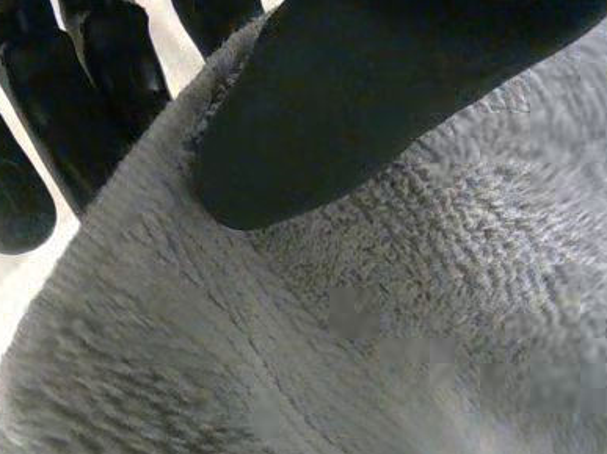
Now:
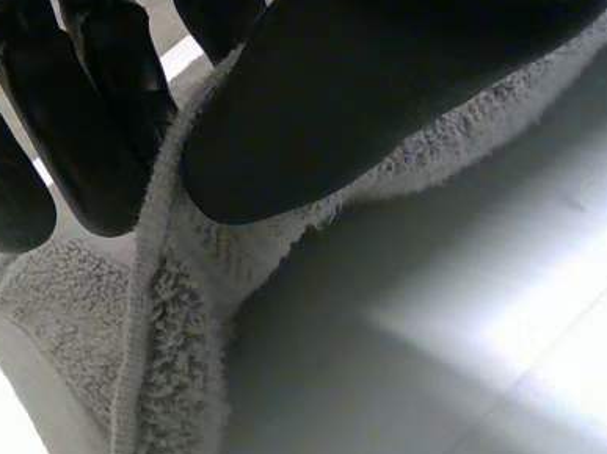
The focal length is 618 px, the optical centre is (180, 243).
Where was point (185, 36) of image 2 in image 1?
hidden
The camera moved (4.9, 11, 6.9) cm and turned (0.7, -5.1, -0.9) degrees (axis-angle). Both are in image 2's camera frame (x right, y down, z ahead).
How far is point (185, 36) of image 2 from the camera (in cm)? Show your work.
Match in image 1: hidden, so can't triangulate
Depth ≈ 63.9 cm
